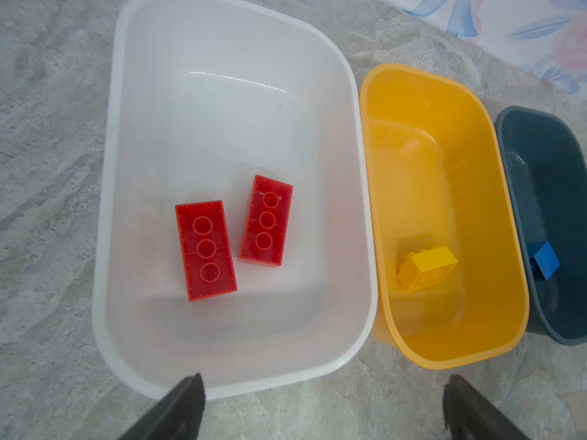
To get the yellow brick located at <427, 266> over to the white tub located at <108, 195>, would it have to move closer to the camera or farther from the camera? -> closer
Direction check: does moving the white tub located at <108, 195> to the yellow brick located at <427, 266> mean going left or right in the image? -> right
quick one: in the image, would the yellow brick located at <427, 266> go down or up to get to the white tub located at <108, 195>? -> up
